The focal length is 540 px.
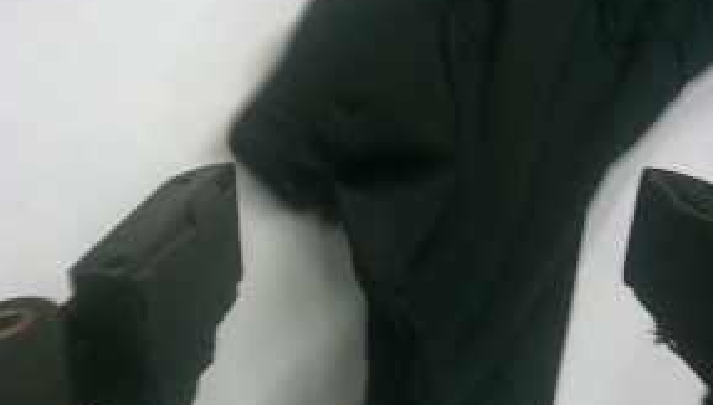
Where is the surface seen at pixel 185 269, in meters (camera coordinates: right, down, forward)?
(-0.023, 0.009, 0.075)

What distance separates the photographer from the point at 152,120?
21.2 centimetres

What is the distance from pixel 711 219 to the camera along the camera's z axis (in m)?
0.07

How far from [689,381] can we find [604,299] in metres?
0.04

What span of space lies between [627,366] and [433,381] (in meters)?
0.08

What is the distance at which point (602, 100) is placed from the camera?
233mm

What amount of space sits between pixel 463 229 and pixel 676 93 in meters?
0.14

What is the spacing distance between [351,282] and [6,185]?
0.401 feet

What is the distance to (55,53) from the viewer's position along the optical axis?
0.22 metres

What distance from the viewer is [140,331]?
0.07 meters

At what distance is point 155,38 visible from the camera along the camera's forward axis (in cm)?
23.2

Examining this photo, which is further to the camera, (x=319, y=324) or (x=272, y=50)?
(x=272, y=50)

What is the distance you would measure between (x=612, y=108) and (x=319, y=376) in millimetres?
167

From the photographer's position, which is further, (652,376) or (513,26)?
(513,26)

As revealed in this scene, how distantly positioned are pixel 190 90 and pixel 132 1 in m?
0.06

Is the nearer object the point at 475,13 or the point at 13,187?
the point at 13,187

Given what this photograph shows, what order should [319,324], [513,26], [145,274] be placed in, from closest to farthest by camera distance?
[145,274] < [319,324] < [513,26]

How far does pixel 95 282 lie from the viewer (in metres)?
0.07

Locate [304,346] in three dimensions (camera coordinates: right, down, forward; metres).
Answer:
(-0.017, 0.047, 0.180)

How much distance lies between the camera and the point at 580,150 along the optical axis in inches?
8.62

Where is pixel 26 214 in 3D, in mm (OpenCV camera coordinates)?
(-110, 4, 185)

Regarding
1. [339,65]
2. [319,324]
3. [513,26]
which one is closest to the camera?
[319,324]

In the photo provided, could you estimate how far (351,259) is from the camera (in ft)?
0.61
